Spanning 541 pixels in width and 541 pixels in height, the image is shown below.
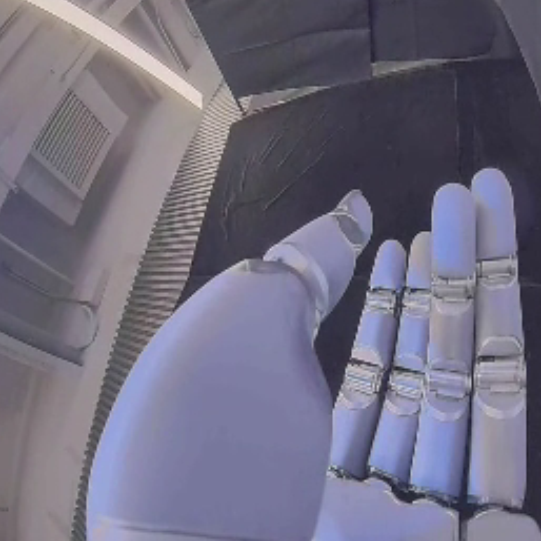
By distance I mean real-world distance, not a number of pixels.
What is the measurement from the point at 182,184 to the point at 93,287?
65.0 cm

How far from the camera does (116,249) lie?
145.2 centimetres

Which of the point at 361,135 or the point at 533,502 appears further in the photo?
the point at 361,135

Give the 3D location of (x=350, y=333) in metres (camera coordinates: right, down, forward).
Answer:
(0.190, 0.119, 0.655)

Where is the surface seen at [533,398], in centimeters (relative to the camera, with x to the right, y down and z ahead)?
(53.9, 20.0, 40.2)

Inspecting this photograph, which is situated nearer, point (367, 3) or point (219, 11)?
point (367, 3)

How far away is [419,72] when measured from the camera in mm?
866

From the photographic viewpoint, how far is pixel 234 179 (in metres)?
1.107

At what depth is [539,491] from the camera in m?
0.327

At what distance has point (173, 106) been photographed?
1802mm

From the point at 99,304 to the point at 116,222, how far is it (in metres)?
0.383

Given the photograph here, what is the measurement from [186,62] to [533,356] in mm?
2473

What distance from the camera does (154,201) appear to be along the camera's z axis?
60.35 inches

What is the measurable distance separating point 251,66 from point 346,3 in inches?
17.63

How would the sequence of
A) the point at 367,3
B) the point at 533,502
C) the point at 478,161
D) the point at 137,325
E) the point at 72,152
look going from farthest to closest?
the point at 72,152
the point at 137,325
the point at 367,3
the point at 478,161
the point at 533,502

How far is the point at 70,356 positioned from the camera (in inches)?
50.94

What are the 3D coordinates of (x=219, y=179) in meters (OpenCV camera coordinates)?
(-0.209, -0.297, 1.158)

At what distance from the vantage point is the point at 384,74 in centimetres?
94.6

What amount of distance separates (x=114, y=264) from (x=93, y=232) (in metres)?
0.262

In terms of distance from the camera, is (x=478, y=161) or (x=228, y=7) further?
(x=228, y=7)

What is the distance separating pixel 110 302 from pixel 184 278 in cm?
54.9

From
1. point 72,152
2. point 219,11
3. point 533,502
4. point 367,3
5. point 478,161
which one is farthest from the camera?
point 72,152

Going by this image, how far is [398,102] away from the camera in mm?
857
